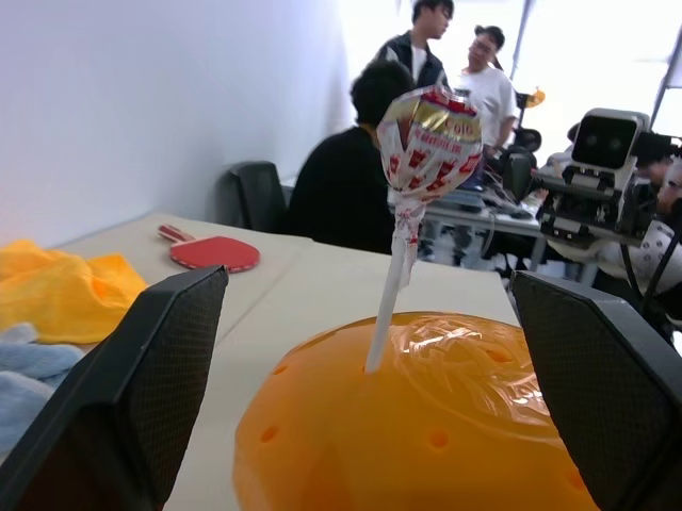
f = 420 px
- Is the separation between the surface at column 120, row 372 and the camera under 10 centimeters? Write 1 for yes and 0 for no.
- 1
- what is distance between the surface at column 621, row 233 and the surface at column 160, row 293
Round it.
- 33 centimeters.
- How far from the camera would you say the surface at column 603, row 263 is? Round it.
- 35 centimeters.
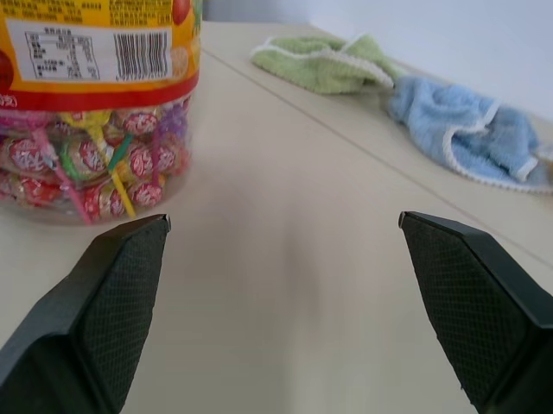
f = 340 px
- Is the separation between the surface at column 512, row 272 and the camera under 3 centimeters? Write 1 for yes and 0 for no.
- 0
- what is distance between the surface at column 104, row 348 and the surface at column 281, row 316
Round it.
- 11 centimeters.
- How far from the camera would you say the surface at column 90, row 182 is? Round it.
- 18 centimeters.
